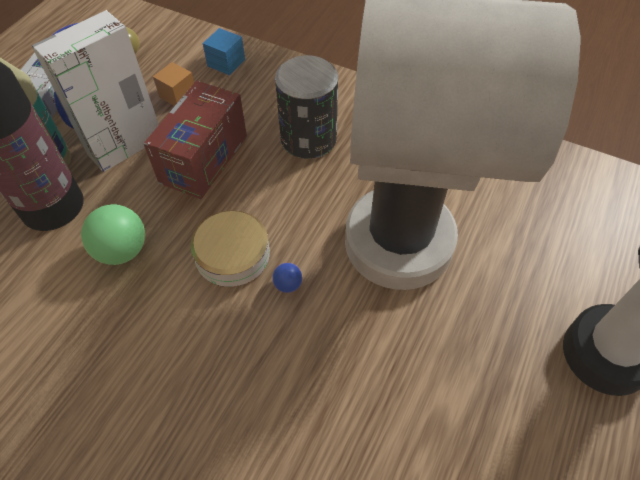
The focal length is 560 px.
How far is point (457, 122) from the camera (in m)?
0.275
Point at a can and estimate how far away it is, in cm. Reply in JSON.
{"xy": [307, 106], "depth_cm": 65.1}
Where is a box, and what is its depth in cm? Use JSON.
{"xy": [100, 87], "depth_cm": 63.7}
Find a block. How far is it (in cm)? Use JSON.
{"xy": [173, 83], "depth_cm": 75.7}
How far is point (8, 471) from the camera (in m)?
0.522
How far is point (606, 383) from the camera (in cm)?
53.8
